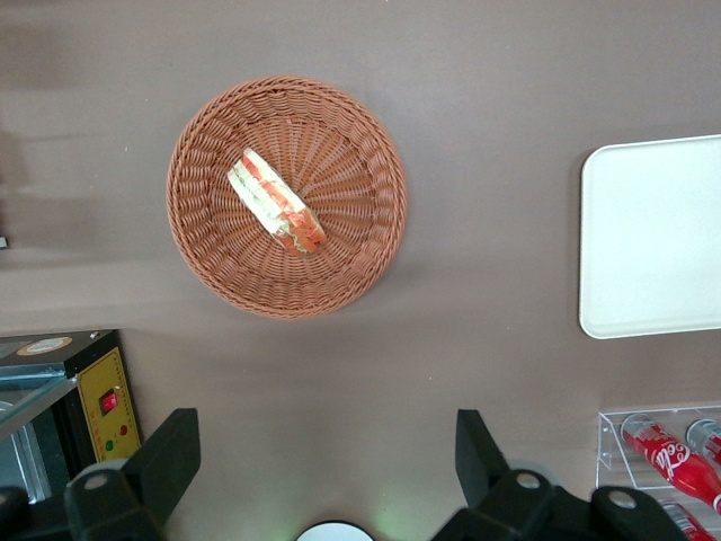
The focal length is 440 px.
The actual distance between the sandwich located at (275, 202) and the round reddish-brown wicker basket located at (372, 254) is close to 148 mm.
Looking at the sandwich located at (275, 202) and the round reddish-brown wicker basket located at (372, 254), the camera sits closer to the sandwich.
From the lens, the yellow panel located at (108, 400) is about 592 mm away.
